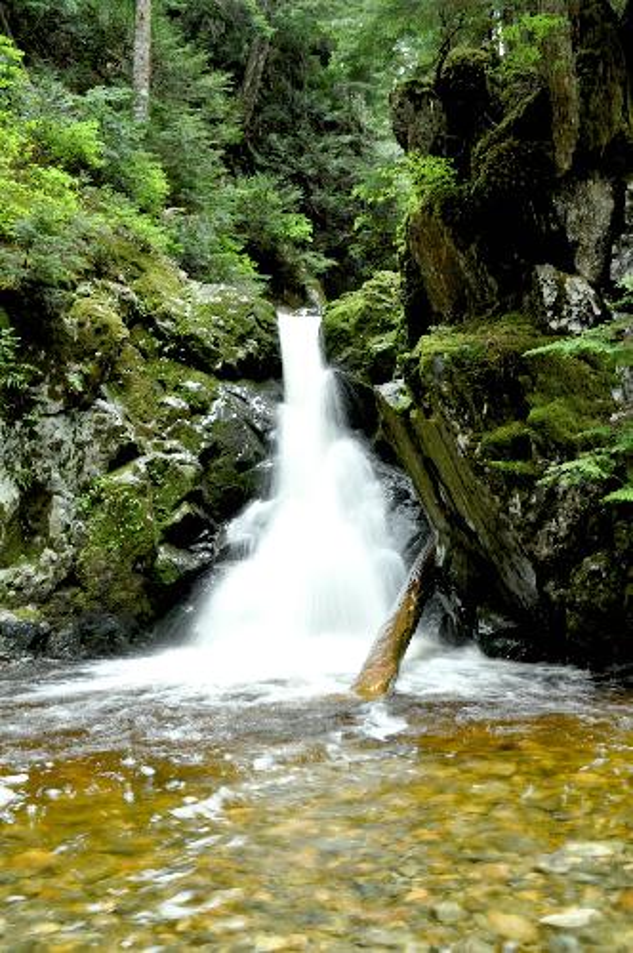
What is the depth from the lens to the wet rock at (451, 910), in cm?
275.6
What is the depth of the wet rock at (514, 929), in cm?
263.7
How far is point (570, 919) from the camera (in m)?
2.674
